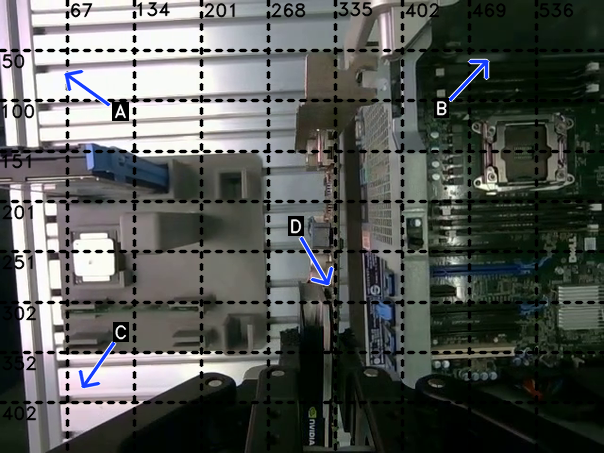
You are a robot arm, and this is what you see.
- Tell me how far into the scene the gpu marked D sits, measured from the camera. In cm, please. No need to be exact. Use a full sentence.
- Looking through the camera, the gpu marked D is about 15 cm away.
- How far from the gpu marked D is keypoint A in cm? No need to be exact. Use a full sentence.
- Taking depth into account, keypoint A and the gpu marked D are 40 cm apart.
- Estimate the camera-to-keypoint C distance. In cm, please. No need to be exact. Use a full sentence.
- From where the picture was taken, keypoint C is about 40 cm away.
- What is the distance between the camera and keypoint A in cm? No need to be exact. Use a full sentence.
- The camera sees keypoint A at a depth of 39 cm.
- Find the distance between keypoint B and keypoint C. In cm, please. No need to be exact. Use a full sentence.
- The segment joining keypoint B and keypoint C has a length of 54 cm.
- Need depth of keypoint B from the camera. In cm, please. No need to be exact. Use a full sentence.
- In this image, the depth of keypoint B is roughly 36 cm.
